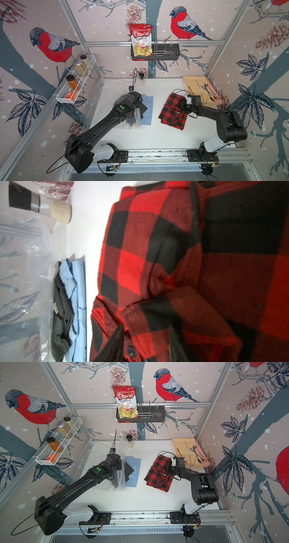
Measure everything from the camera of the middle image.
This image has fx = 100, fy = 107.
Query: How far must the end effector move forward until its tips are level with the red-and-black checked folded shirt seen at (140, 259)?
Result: 2.7 cm
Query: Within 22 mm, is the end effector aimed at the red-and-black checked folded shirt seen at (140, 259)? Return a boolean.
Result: False
